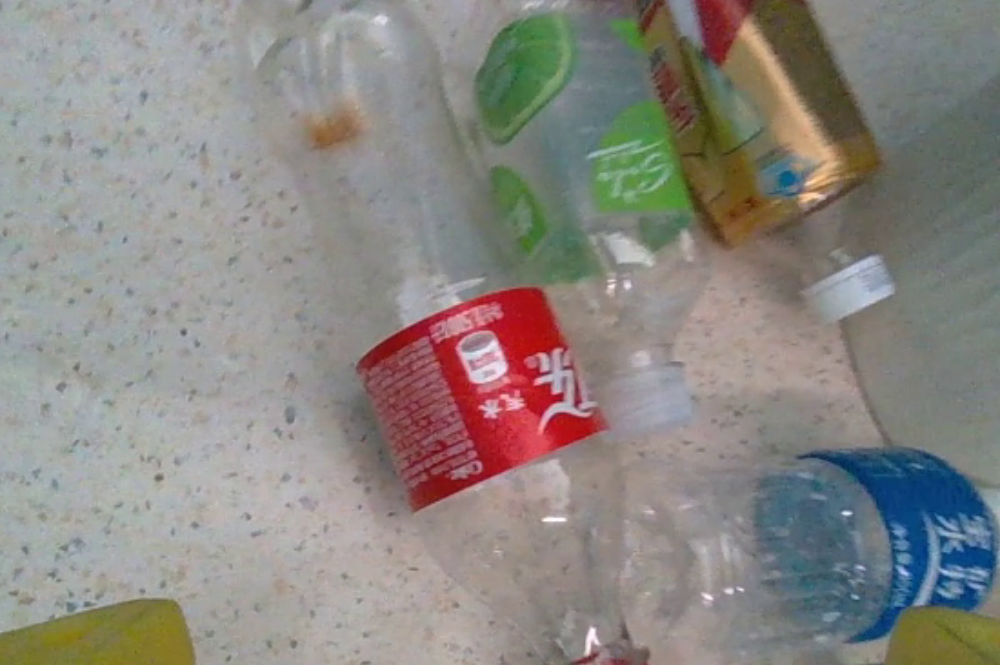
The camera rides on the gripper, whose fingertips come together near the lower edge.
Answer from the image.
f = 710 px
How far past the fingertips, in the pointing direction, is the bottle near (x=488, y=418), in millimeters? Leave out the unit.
90
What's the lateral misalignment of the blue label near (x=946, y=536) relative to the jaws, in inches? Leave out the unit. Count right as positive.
5.0
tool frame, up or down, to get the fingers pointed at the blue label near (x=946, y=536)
down
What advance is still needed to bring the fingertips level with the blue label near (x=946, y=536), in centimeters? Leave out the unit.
10.6
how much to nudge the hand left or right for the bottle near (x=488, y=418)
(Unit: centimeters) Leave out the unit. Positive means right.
-1.3
